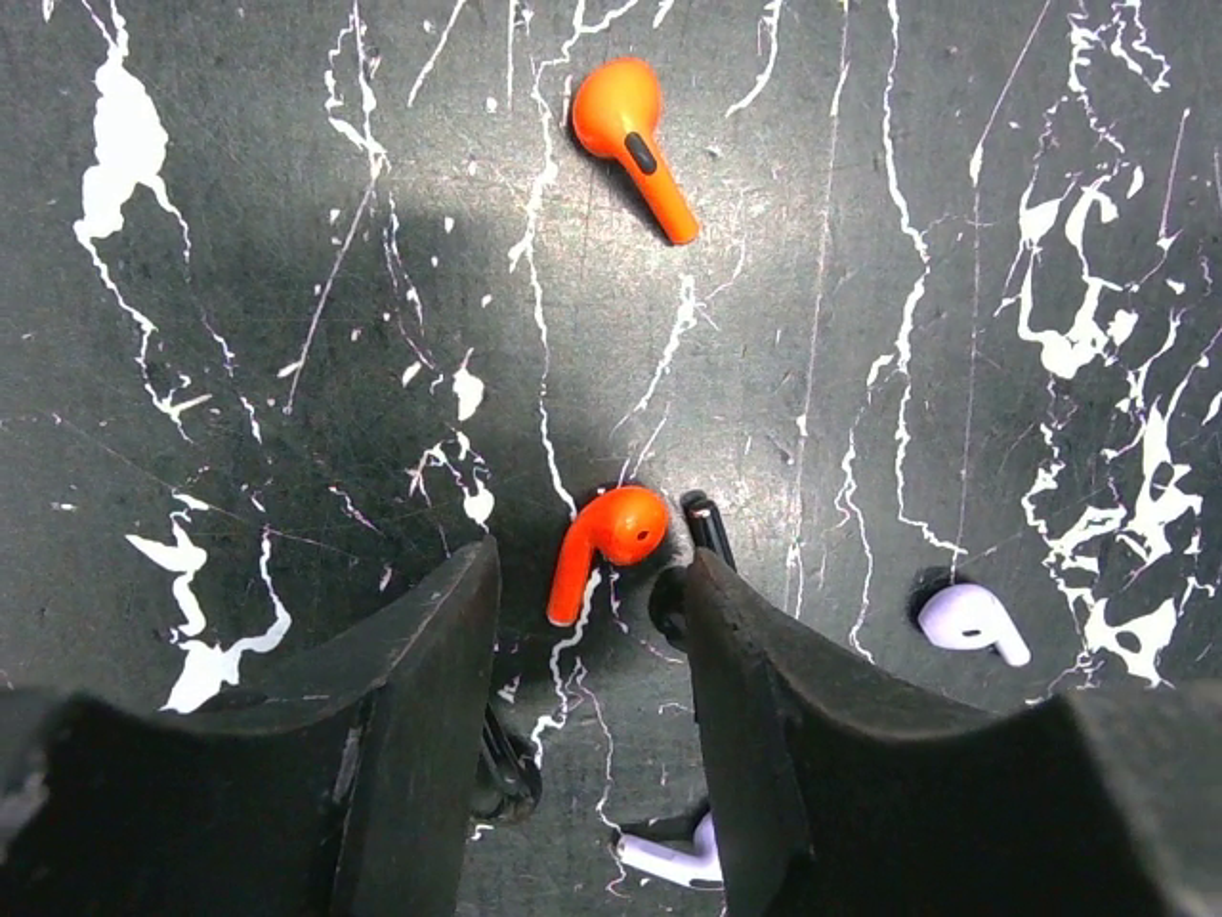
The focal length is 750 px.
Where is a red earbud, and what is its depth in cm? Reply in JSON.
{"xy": [621, 524], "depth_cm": 14.2}
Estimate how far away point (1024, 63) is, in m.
0.148
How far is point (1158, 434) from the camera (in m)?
0.176
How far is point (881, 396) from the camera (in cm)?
15.9
